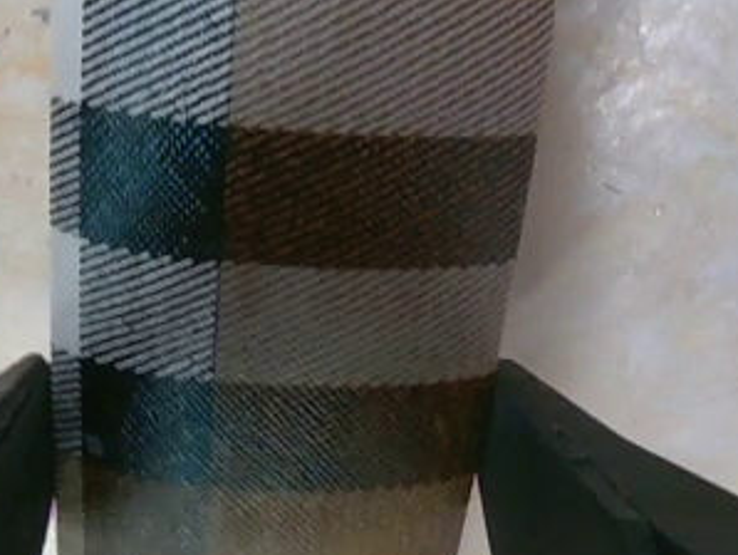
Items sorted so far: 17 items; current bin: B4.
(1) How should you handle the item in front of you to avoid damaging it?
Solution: Grip it gently by its sides
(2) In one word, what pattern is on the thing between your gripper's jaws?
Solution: Plaid
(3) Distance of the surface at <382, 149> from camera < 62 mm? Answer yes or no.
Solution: No
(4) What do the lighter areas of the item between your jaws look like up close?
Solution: They are covered in fine diagonal lines, like a twill weave.
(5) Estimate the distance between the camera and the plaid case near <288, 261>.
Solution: That's 117 mm.
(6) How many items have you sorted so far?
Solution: 17 items
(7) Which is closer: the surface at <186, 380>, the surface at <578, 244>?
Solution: Going with the surface at <186, 380>.
